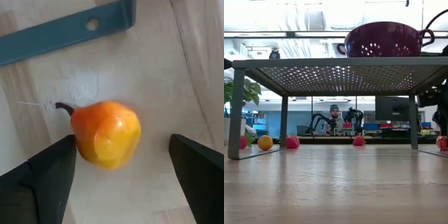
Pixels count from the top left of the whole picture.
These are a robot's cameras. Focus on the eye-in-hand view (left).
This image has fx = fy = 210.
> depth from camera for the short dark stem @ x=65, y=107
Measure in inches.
4.4
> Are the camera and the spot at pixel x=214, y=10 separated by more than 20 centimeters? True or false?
false
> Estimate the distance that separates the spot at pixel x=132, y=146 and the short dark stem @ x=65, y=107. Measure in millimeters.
43
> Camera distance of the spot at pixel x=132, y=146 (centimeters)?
9.3
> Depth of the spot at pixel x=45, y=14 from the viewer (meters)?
0.110
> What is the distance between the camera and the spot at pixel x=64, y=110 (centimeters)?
11.5
